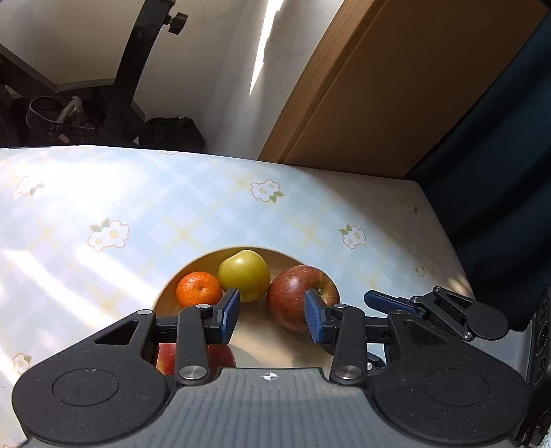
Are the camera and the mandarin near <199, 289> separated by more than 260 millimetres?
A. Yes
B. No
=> B.
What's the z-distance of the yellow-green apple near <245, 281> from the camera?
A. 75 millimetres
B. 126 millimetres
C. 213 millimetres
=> C.
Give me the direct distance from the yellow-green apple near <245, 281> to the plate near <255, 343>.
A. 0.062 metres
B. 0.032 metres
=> A.
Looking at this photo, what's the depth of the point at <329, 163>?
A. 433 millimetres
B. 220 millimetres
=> A.
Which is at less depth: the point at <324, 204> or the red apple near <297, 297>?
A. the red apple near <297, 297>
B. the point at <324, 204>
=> A.
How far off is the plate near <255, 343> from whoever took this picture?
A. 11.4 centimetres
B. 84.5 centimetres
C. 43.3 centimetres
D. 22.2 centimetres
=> D.
